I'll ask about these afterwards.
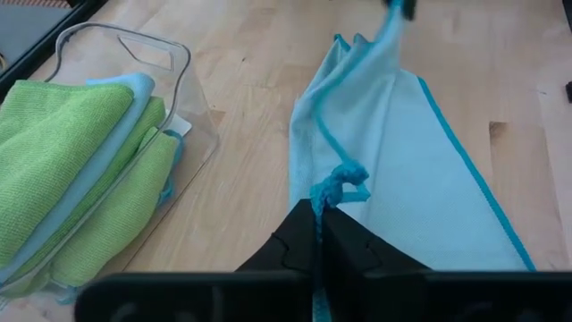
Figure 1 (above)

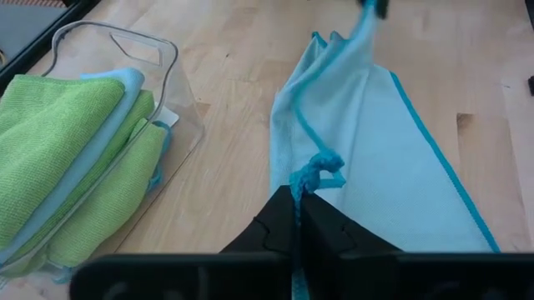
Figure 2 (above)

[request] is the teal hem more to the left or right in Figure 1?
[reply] right
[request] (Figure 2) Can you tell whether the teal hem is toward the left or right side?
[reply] right
